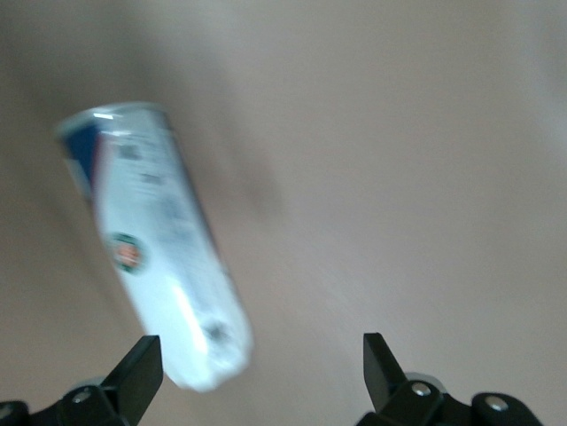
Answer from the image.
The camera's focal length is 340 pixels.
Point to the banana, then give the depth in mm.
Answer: Not in frame
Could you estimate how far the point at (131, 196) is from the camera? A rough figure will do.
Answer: 231 mm
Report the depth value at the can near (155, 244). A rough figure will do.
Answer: 238 mm
